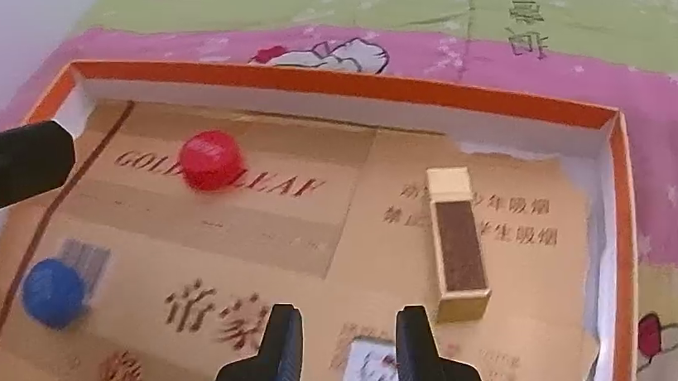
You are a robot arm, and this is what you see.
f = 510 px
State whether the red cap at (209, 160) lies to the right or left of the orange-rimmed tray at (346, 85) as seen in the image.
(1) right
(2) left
2
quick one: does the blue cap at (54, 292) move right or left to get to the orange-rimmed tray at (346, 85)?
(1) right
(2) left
1
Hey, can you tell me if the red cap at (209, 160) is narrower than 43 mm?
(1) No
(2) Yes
2
